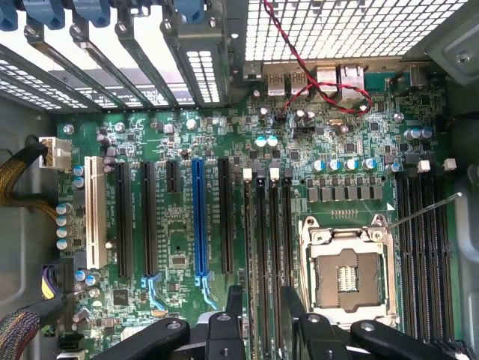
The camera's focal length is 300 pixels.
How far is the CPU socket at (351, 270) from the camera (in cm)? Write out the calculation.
Real span: about 7.5 cm
Edge pixels: (301, 273), (393, 269)
Apparent span = sqrt((393 - 301)^2 + (273 - 269)^2) = 92 px
Depth = focal length * real span / apparent span = 300 * 7.5 / 92 = 24.5 cm
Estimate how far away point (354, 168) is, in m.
0.230
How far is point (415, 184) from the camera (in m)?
0.233
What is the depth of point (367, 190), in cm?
23.2
